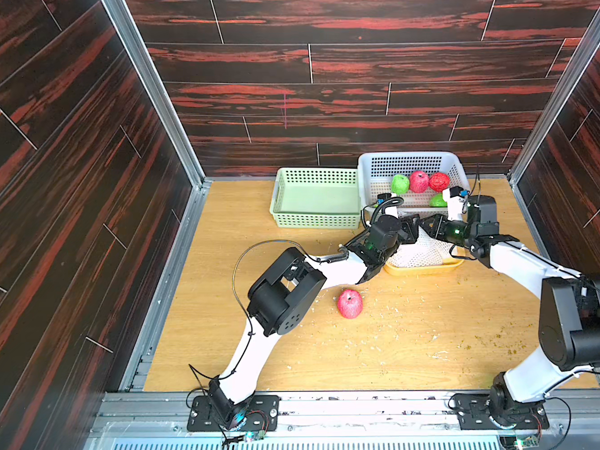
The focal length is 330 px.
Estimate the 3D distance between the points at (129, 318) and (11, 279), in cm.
36.0
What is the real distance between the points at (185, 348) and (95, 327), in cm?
20.8
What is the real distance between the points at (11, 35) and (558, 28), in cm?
117.3
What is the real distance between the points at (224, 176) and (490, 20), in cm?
98.4
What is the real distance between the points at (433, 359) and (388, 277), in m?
0.24
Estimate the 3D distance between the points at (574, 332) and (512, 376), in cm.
23.2
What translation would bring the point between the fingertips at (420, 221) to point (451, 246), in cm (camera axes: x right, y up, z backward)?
5.1, -5.9, 10.3
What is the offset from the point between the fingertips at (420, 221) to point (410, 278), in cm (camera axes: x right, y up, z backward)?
-2.2, -16.8, -3.4
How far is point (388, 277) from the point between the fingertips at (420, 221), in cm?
18.8
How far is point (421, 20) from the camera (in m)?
0.82
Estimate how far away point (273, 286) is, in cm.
57.5
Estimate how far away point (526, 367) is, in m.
0.59
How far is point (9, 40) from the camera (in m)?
0.56
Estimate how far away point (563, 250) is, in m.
0.99
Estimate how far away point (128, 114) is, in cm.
86.4
